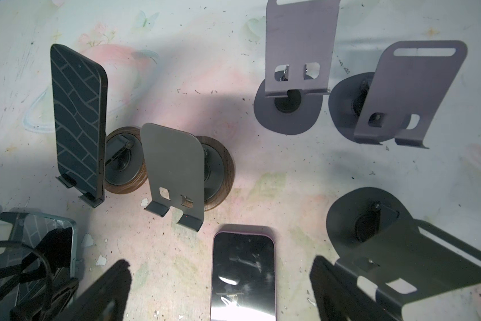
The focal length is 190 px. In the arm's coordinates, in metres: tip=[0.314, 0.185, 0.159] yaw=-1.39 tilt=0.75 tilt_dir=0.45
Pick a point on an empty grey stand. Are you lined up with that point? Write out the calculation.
Empty grey stand: at (173, 168)
Spot straight below the gripper: (244, 234)
Offset right in the image ~ -0.061 m
Offset up in the image ~ 0.063 m
Image right, in the arm's axes = (cos(yaw), sin(yaw)) = (cos(-1.39), sin(-1.39)) = (0.180, -0.984)
Image up, in the arm's axes = (-sin(yaw), cos(yaw)) = (0.984, 0.180)
Move = offset right * image right + offset up * image up = -0.061 * (0.180, -0.984) + 0.063 * (0.984, 0.180) = (0.051, 0.071) m
New position = tip + move = (0.314, 0.185) + (0.051, 0.071) = (0.365, 0.256) m
Distance to move = sqrt(0.051**2 + 0.071**2) = 0.087 m
Lined up (within 0.02 m)? 0.087 >= 0.02, so no
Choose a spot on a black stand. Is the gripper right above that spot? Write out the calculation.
Black stand: at (378, 236)
Spot straight below the gripper: (244, 234)
Offset right in the image ~ 0.107 m
Offset up in the image ~ 0.007 m
Image right, in the arm's axes = (cos(yaw), sin(yaw)) = (cos(-1.39), sin(-1.39)) = (0.180, -0.984)
Image up, in the arm's axes = (-sin(yaw), cos(yaw)) = (0.984, 0.180)
Move = offset right * image right + offset up * image up = 0.107 * (0.180, -0.984) + 0.007 * (0.984, 0.180) = (0.026, -0.104) m
New position = tip + move = (0.314, 0.185) + (0.026, -0.104) = (0.340, 0.081) m
Distance to move = sqrt(0.026**2 + (-0.104)**2) = 0.107 m
Lined up (within 0.02 m)? 0.107 >= 0.02, so no
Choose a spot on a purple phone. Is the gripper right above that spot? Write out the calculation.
Purple phone: at (243, 271)
Spot straight below the gripper: (244, 234)
Offset right in the image ~ -0.004 m
Offset up in the image ~ -0.037 m
Image right, in the arm's axes = (cos(yaw), sin(yaw)) = (cos(-1.39), sin(-1.39)) = (0.180, -0.984)
Image up, in the arm's axes = (-sin(yaw), cos(yaw)) = (0.984, 0.180)
Move = offset right * image right + offset up * image up = -0.004 * (0.180, -0.984) + (-0.037) * (0.984, 0.180) = (-0.037, -0.003) m
New position = tip + move = (0.314, 0.185) + (-0.037, -0.003) = (0.277, 0.182) m
Distance to move = sqrt((-0.037)**2 + (-0.003)**2) = 0.037 m
Lined up (within 0.02 m)? 0.037 >= 0.02, so no
